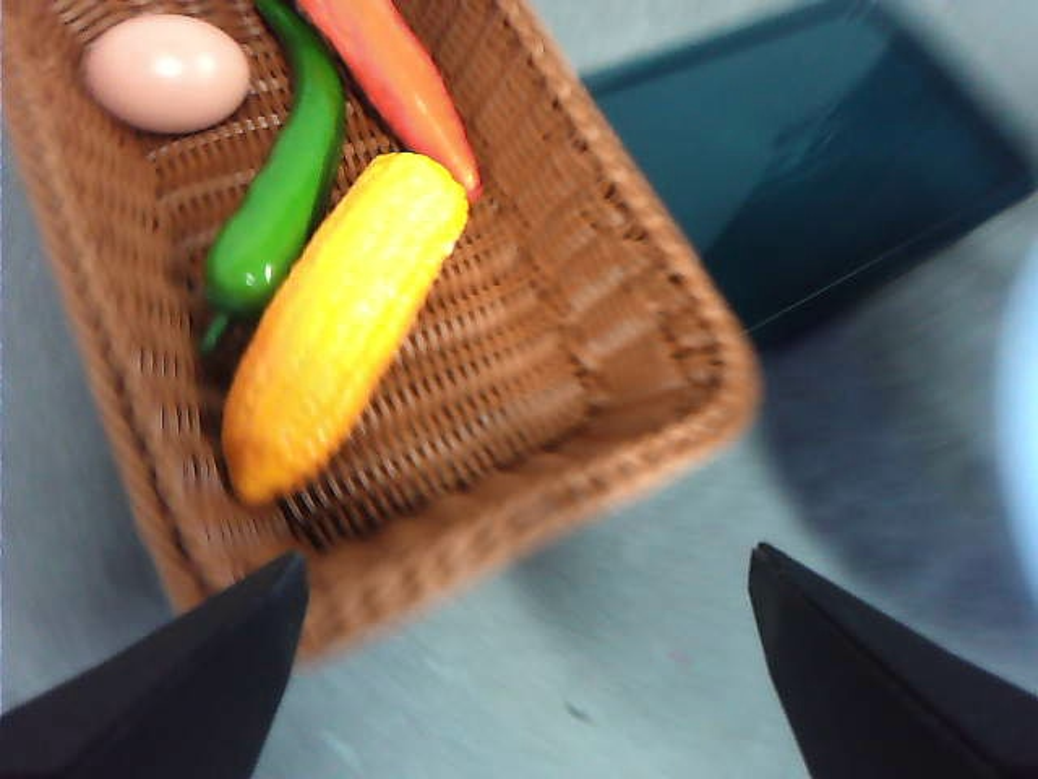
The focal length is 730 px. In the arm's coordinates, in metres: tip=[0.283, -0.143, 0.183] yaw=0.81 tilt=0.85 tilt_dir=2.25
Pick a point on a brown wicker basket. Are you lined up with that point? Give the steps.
Brown wicker basket: at (574, 364)
Spot straight below the gripper: (472, 679)
Error right in the image ≈ 0.038 m
Error up in the image ≈ 0.119 m
Image right, in the arm's axes = (cos(yaw), sin(yaw)) = (cos(0.81), sin(0.81)) = (0.689, 0.724)
Image up, in the arm's axes = (-sin(yaw), cos(yaw)) = (-0.724, 0.689)
Move = error right × image right + error up × image up = 0.038 × (0.689, 0.724) + 0.119 × (-0.724, 0.689) = (-0.060, 0.110) m
New position = tip + move = (0.283, -0.143) + (-0.060, 0.110) = (0.223, -0.033) m
Distance to move = √((-0.060)² + 0.110²) = 0.125 m
Lined up (within 0.02 m)? 0.125 ≥ 0.02, so no
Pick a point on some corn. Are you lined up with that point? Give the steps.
Corn: at (333, 328)
Spot straight below the gripper: (472, 679)
Error right in the image ≈ -0.053 m
Error up in the image ≈ 0.102 m
Image right, in the arm's axes = (cos(yaw), sin(yaw)) = (cos(0.81), sin(0.81)) = (0.689, 0.724)
Image up, in the arm's axes = (-sin(yaw), cos(yaw)) = (-0.724, 0.689)
Move = error right × image right + error up × image up = -0.053 × (0.689, 0.724) + 0.102 × (-0.724, 0.689) = (-0.110, 0.032) m
New position = tip + move = (0.283, -0.143) + (-0.110, 0.032) = (0.173, -0.111) m
Distance to move = √((-0.110)² + 0.032²) = 0.115 m
Lined up (within 0.02 m)? 0.115 ≥ 0.02, so no
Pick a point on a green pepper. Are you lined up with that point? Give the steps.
Green pepper: at (253, 252)
Spot straight below the gripper: (472, 679)
Error right in the image ≈ -0.086 m
Error up in the image ≈ 0.139 m
Image right, in the arm's axes = (cos(yaw), sin(yaw)) = (cos(0.81), sin(0.81)) = (0.689, 0.724)
Image up, in the arm's axes = (-sin(yaw), cos(yaw)) = (-0.724, 0.689)
Move = error right × image right + error up × image up = -0.086 × (0.689, 0.724) + 0.139 × (-0.724, 0.689) = (-0.160, 0.034) m
New position = tip + move = (0.283, -0.143) + (-0.160, 0.034) = (0.123, -0.109) m
Distance to move = √((-0.160)² + 0.034²) = 0.164 m
Lined up (within 0.02 m)? 0.164 ≥ 0.02, so no
